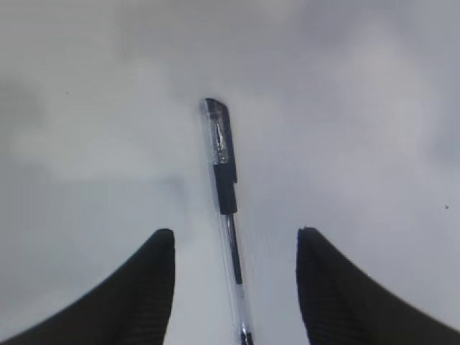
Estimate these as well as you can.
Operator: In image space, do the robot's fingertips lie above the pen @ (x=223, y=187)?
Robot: No.
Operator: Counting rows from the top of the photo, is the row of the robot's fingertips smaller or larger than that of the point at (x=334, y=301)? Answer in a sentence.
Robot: The row number is smaller for the robot's fingertips.
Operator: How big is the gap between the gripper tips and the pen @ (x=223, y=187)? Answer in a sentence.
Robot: Distance from the claw tips to the pen @ (x=223, y=187) is estimated at 3.2 in.
